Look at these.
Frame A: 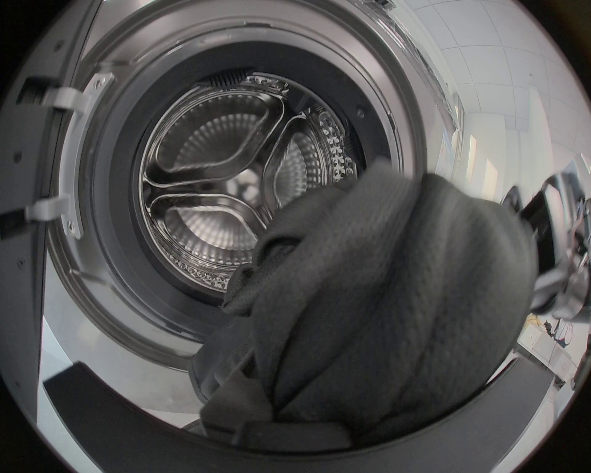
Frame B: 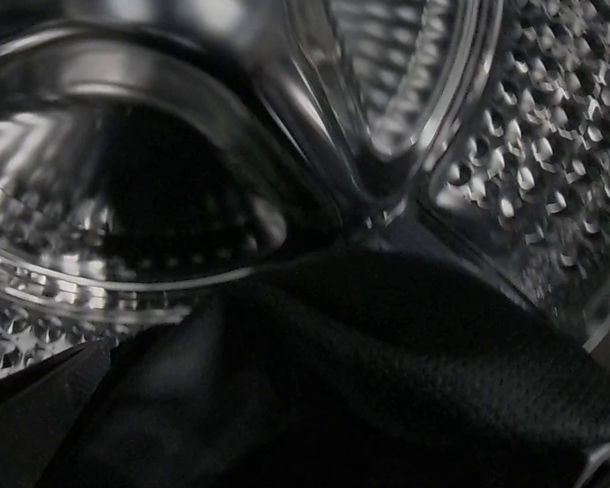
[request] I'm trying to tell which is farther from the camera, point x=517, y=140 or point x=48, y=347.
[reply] Point x=517, y=140
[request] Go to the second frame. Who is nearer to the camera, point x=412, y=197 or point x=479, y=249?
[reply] Point x=479, y=249
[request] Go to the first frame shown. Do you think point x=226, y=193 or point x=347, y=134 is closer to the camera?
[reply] Point x=347, y=134
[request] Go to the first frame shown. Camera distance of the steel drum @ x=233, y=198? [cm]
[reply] 37.1 centimetres
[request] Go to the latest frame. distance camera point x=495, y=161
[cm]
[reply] 23.2 centimetres
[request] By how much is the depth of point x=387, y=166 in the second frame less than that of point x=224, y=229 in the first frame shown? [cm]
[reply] 14.1 centimetres
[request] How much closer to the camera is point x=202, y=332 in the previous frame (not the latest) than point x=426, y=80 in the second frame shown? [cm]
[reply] 11.5 centimetres
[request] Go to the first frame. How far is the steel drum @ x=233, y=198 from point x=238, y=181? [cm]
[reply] 4.2 centimetres
